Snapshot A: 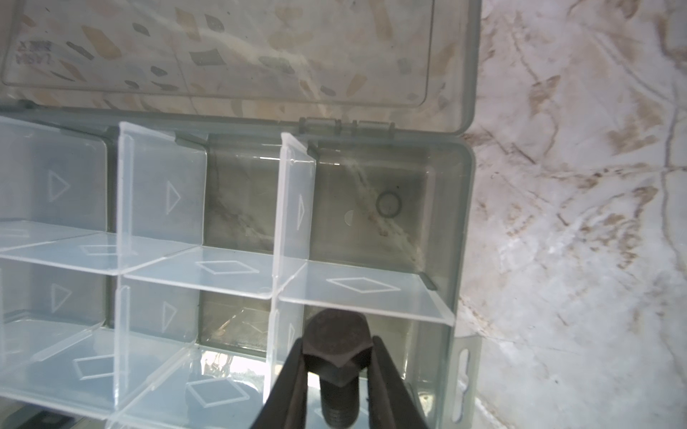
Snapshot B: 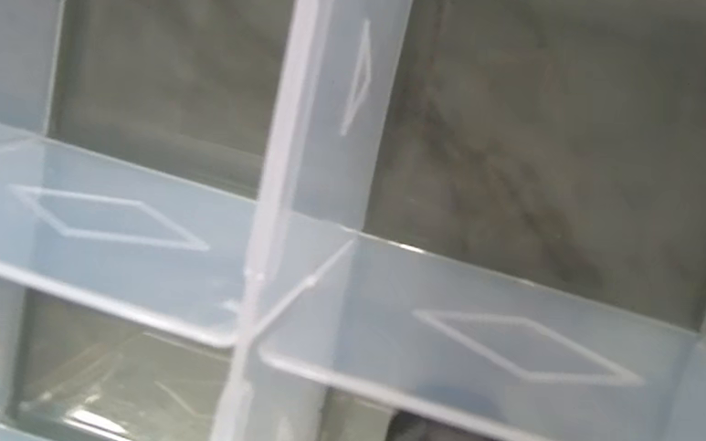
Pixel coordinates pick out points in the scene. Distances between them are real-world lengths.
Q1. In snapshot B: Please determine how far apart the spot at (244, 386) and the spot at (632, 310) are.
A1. Approx. 3.2 inches.

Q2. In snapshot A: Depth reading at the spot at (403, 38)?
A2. Approx. 5.6 inches.

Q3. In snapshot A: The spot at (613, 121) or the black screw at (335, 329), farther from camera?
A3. The spot at (613, 121).

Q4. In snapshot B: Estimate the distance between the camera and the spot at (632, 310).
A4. Approx. 4.8 inches.

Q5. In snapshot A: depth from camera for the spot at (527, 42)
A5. Approx. 5.3 inches.

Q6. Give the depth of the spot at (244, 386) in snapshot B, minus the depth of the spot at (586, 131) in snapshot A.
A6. -1.9 inches.

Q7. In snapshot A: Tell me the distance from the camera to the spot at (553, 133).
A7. Approx. 5.3 inches.

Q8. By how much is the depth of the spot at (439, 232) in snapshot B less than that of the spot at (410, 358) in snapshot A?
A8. 0.8 inches.

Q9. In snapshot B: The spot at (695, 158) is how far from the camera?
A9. Approx. 4.5 inches.

